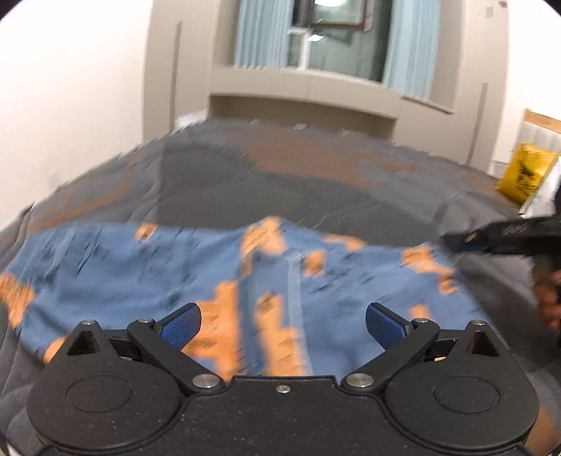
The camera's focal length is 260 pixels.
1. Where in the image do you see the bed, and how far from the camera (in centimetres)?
column 316, row 189, 47 cm
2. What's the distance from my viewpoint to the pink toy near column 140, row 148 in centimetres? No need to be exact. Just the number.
Not visible
